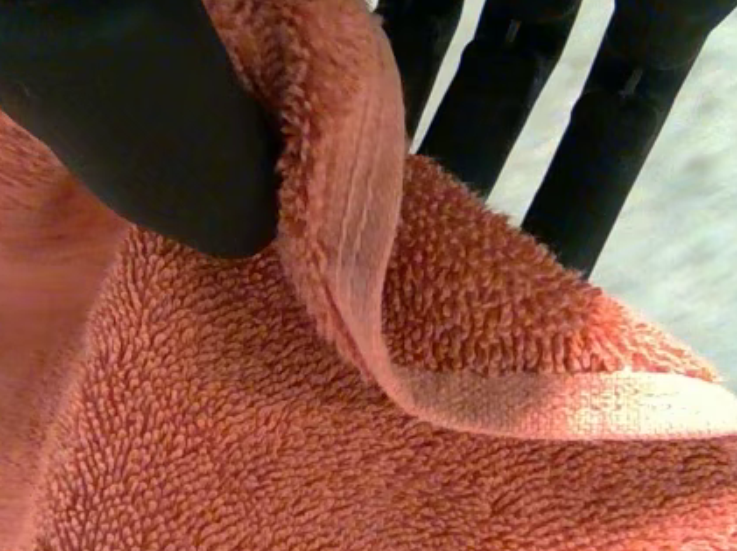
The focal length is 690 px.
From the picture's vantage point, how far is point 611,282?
0.572 meters

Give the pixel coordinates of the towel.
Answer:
(305, 539)

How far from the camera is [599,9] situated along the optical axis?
57.9cm

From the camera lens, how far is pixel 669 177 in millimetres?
558

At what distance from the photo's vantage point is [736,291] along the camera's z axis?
54.0 centimetres

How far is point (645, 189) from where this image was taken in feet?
1.852

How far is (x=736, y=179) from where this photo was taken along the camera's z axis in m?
0.542
